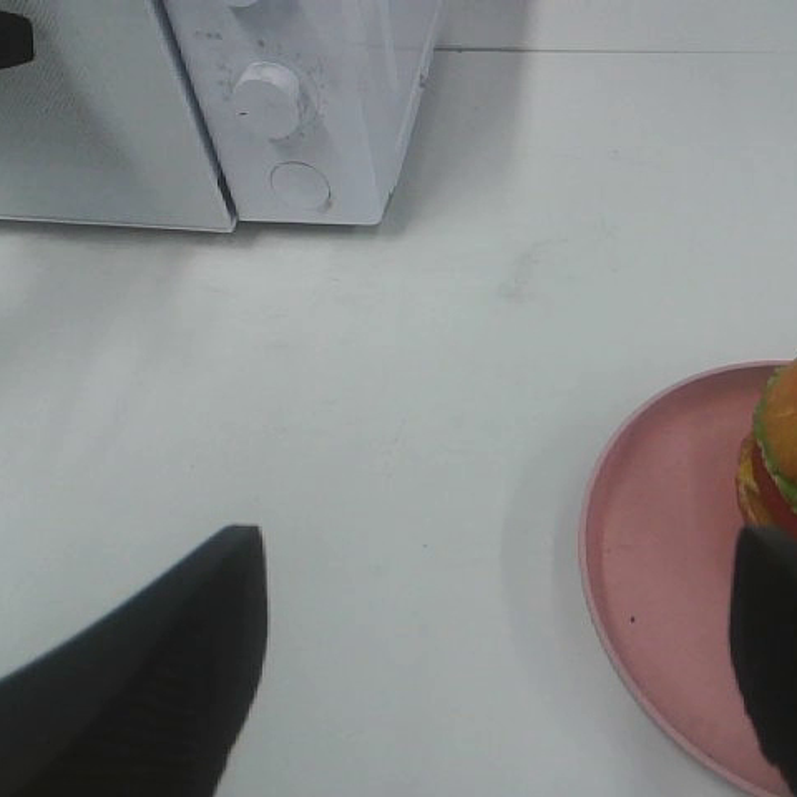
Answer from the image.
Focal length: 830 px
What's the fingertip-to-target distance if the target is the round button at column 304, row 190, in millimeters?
Approximately 431 mm.
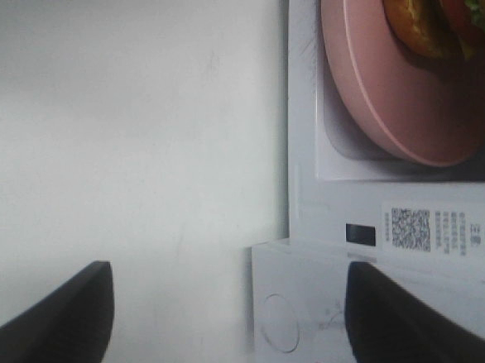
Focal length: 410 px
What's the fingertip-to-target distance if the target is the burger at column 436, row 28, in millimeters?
Approximately 265 mm.
